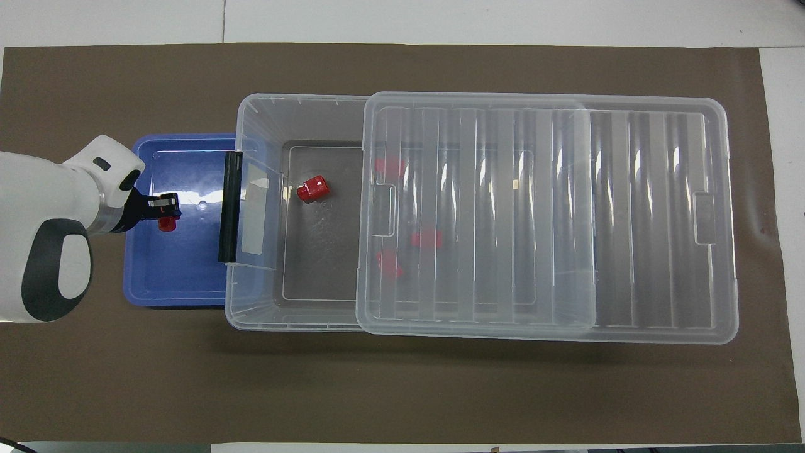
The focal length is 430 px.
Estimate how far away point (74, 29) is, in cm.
91.6
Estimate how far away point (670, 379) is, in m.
0.819
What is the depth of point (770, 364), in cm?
81.9
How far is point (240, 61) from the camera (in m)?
0.891
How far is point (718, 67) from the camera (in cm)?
88.8
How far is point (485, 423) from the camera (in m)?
0.815
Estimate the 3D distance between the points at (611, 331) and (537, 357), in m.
0.211
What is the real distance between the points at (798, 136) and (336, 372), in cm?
104.2
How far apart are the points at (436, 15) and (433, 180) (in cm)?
43.6
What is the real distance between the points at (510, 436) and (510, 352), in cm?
15.5
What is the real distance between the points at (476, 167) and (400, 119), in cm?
14.7
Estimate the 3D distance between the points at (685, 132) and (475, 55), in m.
0.416
